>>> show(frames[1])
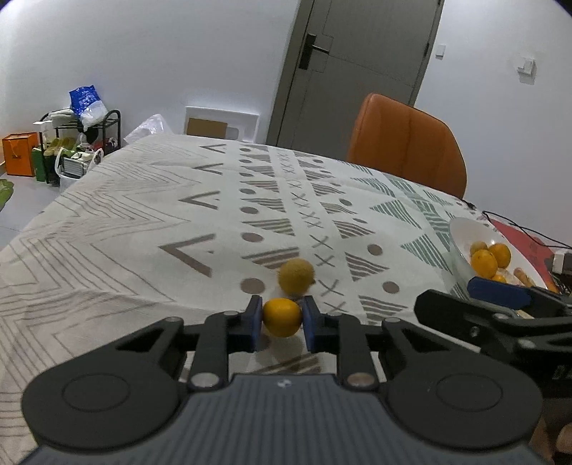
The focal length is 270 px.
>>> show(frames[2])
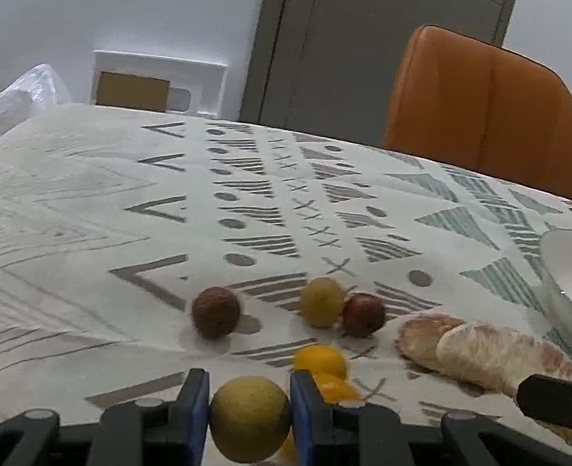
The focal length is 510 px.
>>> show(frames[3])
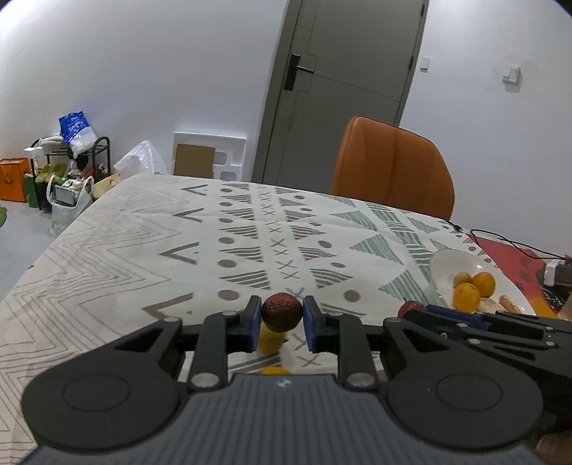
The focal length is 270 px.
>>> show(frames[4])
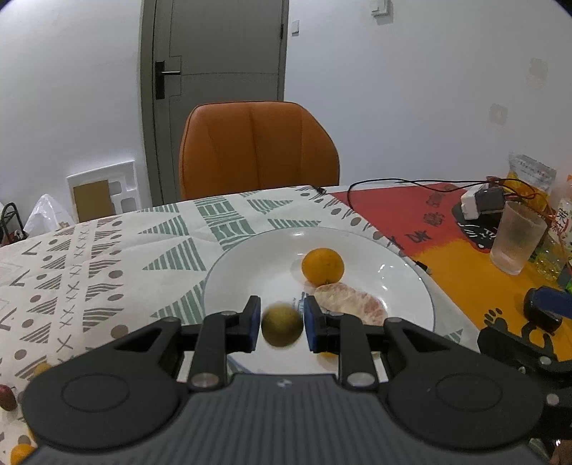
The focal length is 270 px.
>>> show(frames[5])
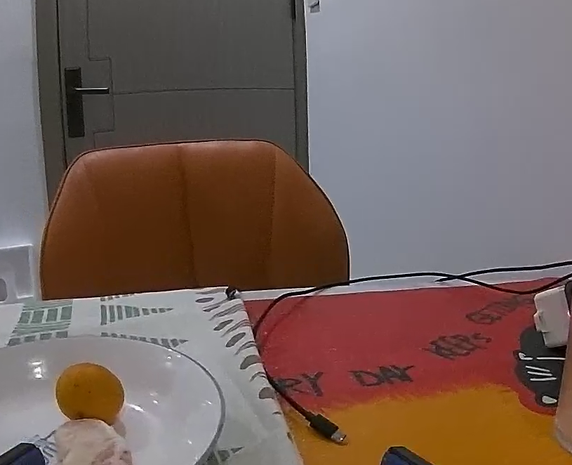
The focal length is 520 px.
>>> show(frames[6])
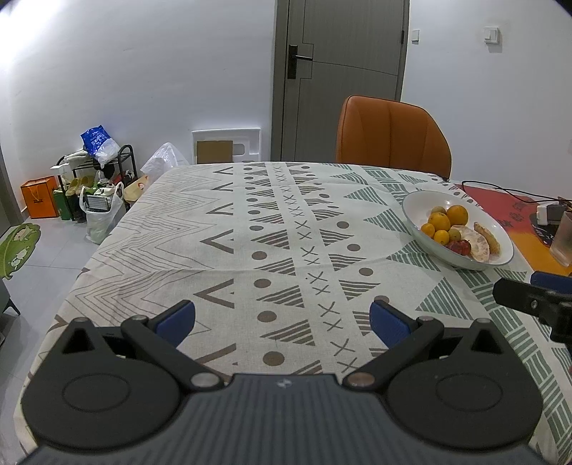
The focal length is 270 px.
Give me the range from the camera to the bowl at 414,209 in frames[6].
404 mm
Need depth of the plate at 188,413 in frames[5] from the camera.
283 mm
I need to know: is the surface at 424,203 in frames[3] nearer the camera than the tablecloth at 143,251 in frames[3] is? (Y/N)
N
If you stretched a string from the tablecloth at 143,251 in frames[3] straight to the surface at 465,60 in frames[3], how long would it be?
1593 mm
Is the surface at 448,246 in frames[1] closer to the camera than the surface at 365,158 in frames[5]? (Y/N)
Y
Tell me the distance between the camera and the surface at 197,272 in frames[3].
250 mm
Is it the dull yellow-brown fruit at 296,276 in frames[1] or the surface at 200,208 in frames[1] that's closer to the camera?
the dull yellow-brown fruit at 296,276 in frames[1]
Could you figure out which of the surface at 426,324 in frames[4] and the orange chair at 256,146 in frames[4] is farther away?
the orange chair at 256,146 in frames[4]
